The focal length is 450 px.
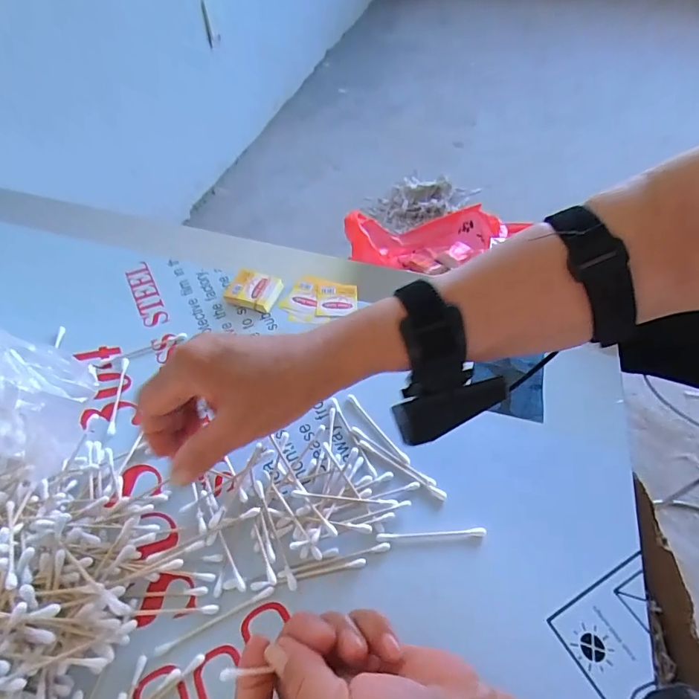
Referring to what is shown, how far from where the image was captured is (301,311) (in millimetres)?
433

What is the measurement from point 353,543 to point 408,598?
0.05m

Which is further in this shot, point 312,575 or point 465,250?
point 465,250

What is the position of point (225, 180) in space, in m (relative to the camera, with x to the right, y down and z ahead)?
(-0.367, -0.502, 1.346)

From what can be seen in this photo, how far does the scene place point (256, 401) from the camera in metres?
0.25

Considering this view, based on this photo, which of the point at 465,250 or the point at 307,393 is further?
the point at 465,250

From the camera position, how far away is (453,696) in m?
0.19

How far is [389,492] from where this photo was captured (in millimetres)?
322

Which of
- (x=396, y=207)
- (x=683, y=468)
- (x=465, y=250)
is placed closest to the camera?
(x=683, y=468)

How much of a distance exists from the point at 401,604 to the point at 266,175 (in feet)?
4.53

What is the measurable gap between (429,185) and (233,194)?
575mm

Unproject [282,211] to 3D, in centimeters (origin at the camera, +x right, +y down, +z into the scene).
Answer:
(-20.6, -42.7, 140.5)

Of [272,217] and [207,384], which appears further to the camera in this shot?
[272,217]

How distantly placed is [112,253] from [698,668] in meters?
0.82

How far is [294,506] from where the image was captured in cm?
31.0

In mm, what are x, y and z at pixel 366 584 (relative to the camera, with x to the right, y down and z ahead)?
(11, 150, 289)

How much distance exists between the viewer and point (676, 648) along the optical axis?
0.57 metres

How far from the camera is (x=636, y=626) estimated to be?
0.28 metres

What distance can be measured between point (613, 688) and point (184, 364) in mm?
302

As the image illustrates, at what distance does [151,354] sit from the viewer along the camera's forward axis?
0.40 meters

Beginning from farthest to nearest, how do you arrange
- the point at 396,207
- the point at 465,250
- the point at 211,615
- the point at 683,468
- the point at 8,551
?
the point at 396,207
the point at 465,250
the point at 683,468
the point at 211,615
the point at 8,551

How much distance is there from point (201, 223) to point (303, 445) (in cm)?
109.8

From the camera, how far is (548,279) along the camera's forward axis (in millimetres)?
249
